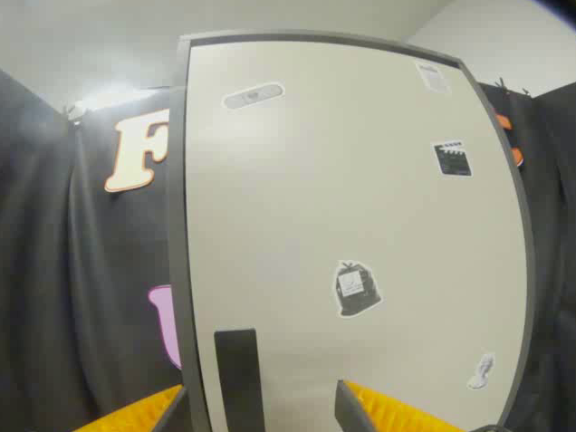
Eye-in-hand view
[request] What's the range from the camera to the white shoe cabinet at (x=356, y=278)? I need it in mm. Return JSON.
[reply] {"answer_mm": 234}
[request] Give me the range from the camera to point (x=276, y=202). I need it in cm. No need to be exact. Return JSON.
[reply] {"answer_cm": 25}
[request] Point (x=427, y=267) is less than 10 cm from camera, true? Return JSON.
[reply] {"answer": false}
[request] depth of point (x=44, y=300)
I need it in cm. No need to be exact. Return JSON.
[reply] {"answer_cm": 57}
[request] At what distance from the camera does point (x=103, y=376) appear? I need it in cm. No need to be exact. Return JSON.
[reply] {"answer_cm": 55}
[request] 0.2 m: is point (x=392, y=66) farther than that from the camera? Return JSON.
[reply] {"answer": true}
